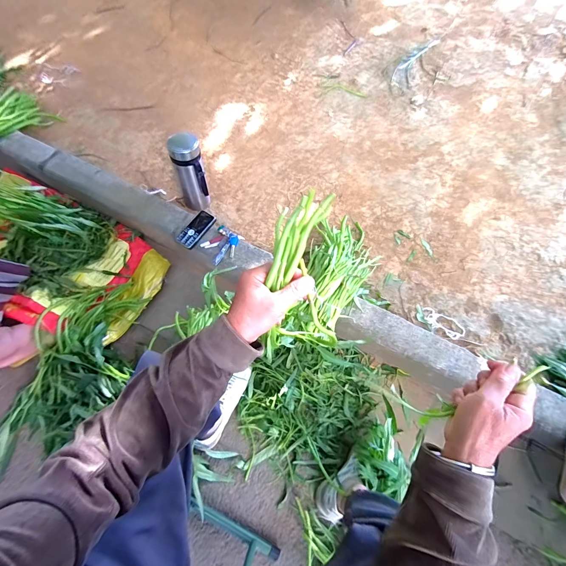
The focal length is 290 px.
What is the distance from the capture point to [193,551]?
27.04 inches

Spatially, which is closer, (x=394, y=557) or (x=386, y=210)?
(x=394, y=557)

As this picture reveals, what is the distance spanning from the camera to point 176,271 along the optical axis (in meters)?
0.94

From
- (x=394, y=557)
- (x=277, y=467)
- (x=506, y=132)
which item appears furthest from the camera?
(x=506, y=132)

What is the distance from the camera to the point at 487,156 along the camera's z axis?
114.1 cm

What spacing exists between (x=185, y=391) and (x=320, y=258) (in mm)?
551

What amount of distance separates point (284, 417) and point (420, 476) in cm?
52.2

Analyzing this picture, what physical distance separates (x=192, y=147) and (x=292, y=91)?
0.70 metres

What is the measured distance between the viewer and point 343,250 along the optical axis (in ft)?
2.62

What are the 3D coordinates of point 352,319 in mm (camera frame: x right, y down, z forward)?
(187, 97, 776)

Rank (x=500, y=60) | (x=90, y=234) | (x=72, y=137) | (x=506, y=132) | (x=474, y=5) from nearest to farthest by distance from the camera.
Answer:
(x=90, y=234), (x=72, y=137), (x=506, y=132), (x=500, y=60), (x=474, y=5)

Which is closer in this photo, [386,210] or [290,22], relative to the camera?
[386,210]

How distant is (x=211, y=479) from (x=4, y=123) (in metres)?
1.28

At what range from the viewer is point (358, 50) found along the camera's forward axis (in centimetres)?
137.4

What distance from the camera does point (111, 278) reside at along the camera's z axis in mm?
916

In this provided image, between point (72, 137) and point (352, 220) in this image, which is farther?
point (72, 137)

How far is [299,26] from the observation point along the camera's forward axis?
1437mm

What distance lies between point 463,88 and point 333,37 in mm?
661

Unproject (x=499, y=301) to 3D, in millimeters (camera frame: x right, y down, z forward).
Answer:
(669, 56, 894)

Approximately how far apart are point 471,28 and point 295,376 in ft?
6.41

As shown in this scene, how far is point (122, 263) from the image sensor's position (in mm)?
937

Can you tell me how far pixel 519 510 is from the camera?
77.4 centimetres

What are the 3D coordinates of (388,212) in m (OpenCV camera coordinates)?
(0.365, -0.245, 1.003)
